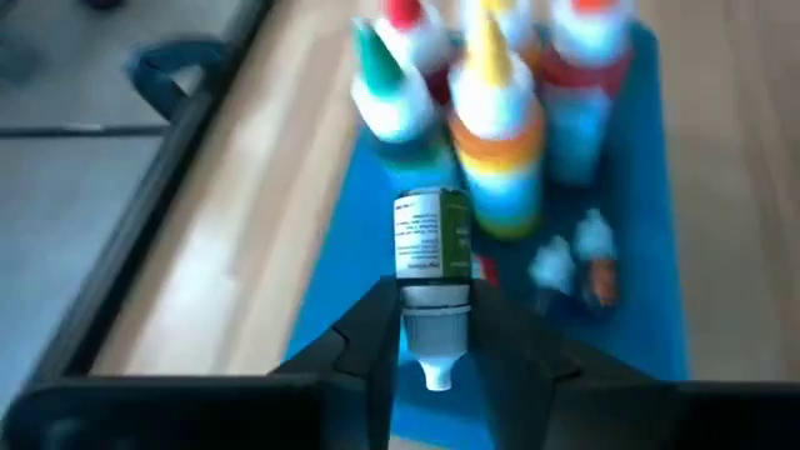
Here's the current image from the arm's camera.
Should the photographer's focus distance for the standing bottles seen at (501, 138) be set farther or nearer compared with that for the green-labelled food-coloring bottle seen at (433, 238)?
farther

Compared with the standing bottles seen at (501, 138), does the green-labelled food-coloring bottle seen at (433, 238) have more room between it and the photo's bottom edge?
no

